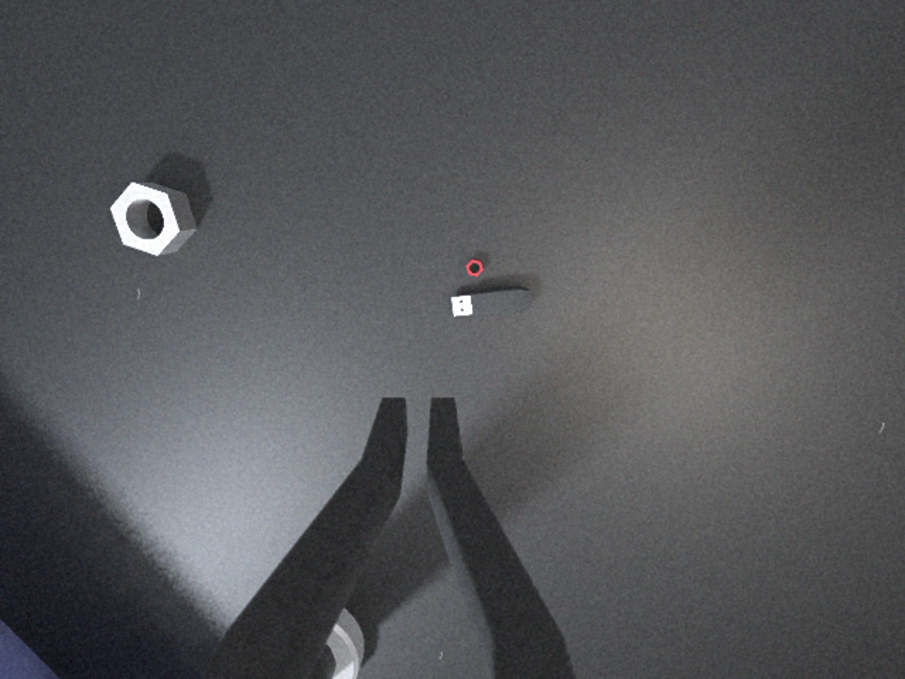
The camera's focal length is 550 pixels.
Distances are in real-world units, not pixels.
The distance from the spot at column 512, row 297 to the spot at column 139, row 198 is 23.3 cm.
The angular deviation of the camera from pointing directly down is 16°.
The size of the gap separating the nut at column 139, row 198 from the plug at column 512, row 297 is 16.9 cm.
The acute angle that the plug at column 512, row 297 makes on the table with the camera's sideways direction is 7°.
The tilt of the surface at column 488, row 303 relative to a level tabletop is 0°.
